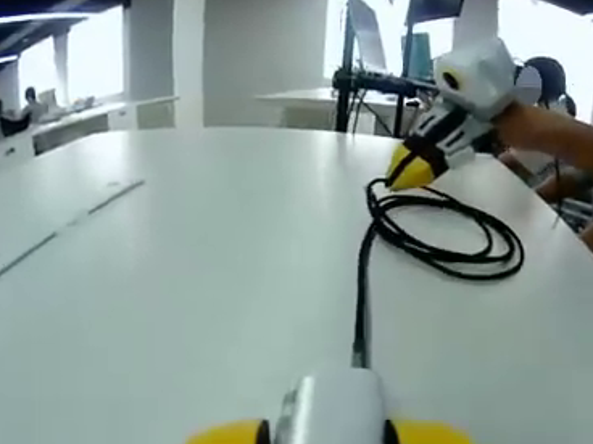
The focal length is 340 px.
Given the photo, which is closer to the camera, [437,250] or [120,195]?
[437,250]

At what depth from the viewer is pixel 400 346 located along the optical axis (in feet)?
0.552

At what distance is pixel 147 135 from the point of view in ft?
2.623

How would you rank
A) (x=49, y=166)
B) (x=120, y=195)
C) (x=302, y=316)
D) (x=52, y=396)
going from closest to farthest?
(x=52, y=396)
(x=302, y=316)
(x=120, y=195)
(x=49, y=166)

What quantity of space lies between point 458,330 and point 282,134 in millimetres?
623

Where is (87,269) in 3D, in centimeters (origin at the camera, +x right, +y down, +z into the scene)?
(-17.0, 3.3, 23.6)

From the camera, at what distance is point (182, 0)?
3.508m

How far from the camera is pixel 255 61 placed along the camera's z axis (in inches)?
181.19

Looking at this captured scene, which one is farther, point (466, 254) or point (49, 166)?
point (49, 166)

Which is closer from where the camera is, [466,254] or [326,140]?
[466,254]

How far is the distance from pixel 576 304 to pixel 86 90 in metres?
6.320

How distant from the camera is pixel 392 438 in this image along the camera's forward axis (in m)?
0.082

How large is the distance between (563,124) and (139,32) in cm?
475.4

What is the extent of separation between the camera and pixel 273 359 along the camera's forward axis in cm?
16.1

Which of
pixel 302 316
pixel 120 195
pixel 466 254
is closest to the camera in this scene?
pixel 302 316

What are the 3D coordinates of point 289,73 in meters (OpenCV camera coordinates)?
(-0.131, -2.150, 4.562)

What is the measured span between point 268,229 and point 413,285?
0.445 ft

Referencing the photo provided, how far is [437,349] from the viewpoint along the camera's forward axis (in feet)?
0.539

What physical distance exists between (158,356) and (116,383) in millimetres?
28

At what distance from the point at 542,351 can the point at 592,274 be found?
0.159 metres

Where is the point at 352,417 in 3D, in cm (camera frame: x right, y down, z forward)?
(1.6, 5.6, 8.5)

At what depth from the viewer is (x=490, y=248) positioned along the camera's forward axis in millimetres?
267

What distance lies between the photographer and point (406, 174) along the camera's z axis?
1.106 feet
